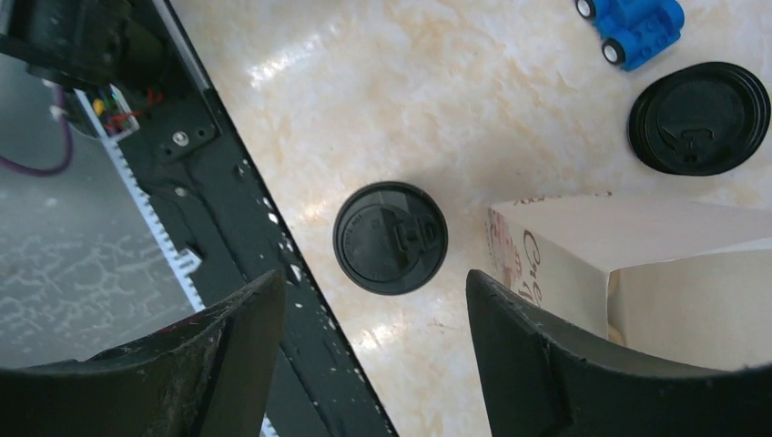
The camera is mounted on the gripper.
**teleop check: sideways distance from claw to the blue toy car?
[1] right 22.5 cm
[2] left 22.5 cm**
[1]

**How far should you strafe to line up with the black lid at column 390, row 223?**
Right 0.7 cm

**Give the along-axis distance from the fingertip plane to the blue toy car.
[1] 97.8 cm
[2] 26.8 cm
[3] 51.2 cm**
[2]

**Robot self-check: advance 17 cm in gripper direction; still short of the black lid at column 390, row 223?
[1] Yes
[2] No**
[2]

